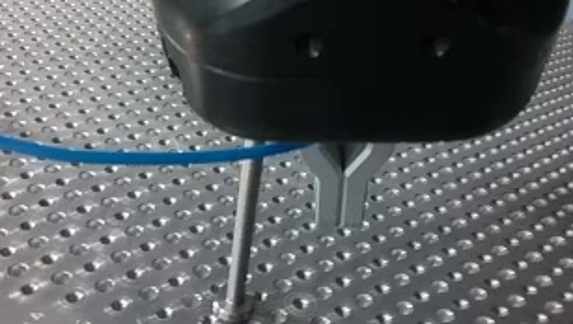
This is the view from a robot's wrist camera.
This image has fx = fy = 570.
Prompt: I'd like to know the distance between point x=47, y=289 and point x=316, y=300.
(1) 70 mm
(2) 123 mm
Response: (2) 123 mm

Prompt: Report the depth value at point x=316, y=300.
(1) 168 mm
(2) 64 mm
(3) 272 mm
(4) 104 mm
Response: (3) 272 mm

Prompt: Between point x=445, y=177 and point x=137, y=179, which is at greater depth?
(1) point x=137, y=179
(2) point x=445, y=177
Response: (2) point x=445, y=177

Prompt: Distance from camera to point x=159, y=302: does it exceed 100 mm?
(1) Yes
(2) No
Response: (1) Yes

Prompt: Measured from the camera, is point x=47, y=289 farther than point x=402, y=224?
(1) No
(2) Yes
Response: (1) No

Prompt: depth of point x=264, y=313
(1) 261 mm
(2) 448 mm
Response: (1) 261 mm

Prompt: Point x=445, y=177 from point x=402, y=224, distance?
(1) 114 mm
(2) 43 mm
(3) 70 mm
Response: (3) 70 mm

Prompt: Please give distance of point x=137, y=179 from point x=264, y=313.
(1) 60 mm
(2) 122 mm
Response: (2) 122 mm

